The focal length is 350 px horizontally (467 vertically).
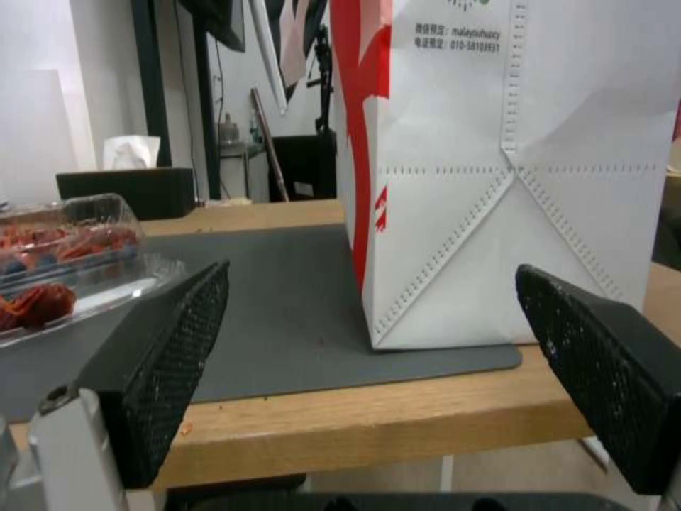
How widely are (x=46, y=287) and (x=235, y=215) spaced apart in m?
0.438

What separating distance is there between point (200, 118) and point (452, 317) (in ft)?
4.280

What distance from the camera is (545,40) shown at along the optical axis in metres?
0.212

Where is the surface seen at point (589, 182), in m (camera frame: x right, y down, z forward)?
(0.166, -0.038, 0.229)

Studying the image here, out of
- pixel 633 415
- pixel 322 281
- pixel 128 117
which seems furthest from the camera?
pixel 128 117

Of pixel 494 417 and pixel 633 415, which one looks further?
pixel 494 417

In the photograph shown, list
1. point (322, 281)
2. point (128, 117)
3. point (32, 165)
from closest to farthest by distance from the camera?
point (322, 281)
point (32, 165)
point (128, 117)

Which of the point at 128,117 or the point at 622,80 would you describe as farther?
the point at 128,117

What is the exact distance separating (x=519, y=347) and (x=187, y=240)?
506 mm

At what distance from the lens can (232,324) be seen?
1.013ft

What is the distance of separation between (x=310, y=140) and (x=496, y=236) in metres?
2.670

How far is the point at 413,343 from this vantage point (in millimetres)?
248

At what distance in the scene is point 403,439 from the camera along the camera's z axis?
0.198 metres

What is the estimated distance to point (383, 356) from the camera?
0.248 m

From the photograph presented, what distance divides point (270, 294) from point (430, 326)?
18.1 centimetres

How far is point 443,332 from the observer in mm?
247

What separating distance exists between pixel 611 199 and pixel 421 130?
135 mm

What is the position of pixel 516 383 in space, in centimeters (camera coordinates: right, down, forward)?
(11.0, 5.9, 21.6)

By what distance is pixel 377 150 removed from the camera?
222 mm

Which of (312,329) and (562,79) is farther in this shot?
(312,329)

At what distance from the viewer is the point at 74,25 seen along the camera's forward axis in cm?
73.4

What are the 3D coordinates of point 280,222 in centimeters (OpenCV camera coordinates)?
(-11.7, -5.1, 65.6)

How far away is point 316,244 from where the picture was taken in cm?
51.5
